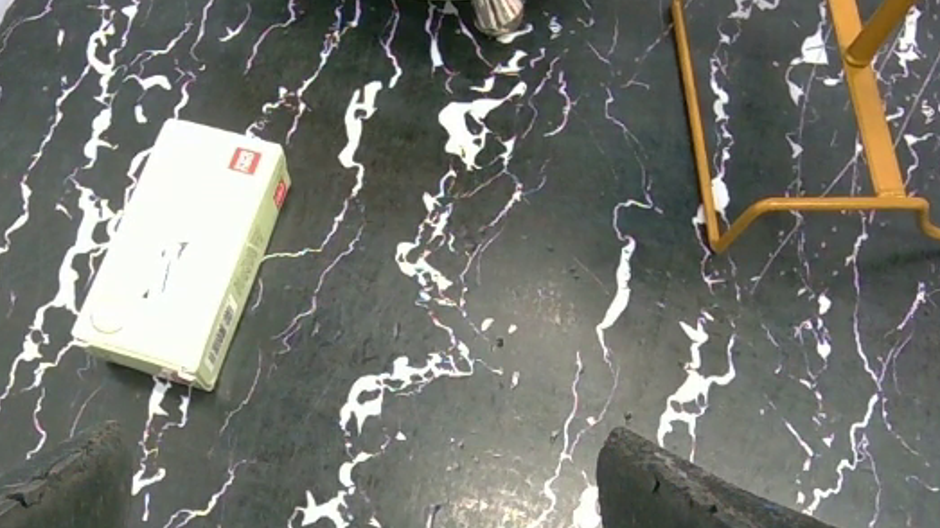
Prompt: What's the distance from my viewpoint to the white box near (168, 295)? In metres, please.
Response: 0.323 m, roughly.

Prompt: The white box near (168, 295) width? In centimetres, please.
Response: 6.3 cm or so.

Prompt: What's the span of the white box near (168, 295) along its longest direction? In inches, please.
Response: My estimate is 4.5 in.

